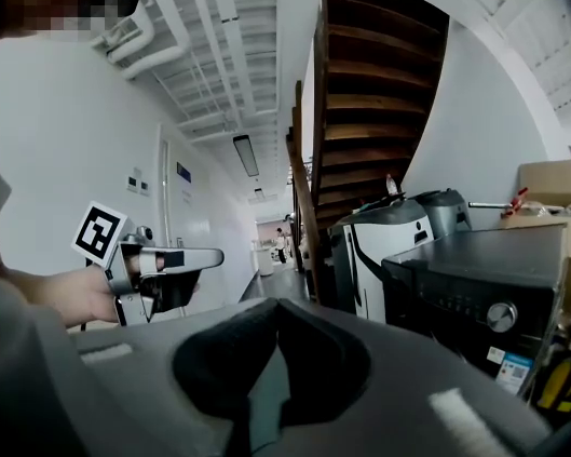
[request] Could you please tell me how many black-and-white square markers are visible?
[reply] One marker
[request] What's farther from the viewpoint: the spot at (259,291) or the dark wooden staircase @ (375,84)?
[reply] spot at (259,291)
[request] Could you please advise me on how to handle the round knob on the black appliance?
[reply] Grip the knob gently around its edge and turn it slowly without forcing it.
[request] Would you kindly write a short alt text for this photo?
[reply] Handheld gripper near appliances in a white-walled room
